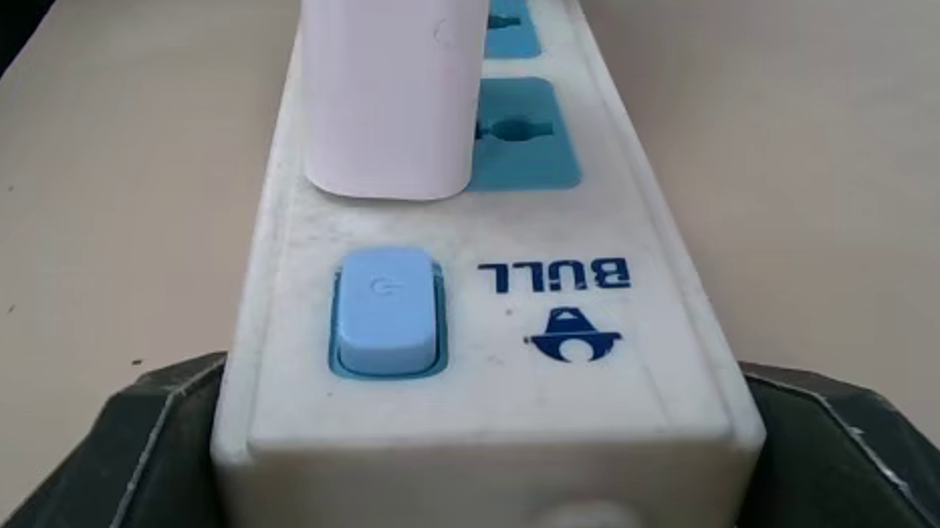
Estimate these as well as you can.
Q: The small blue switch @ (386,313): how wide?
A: 1.1 cm
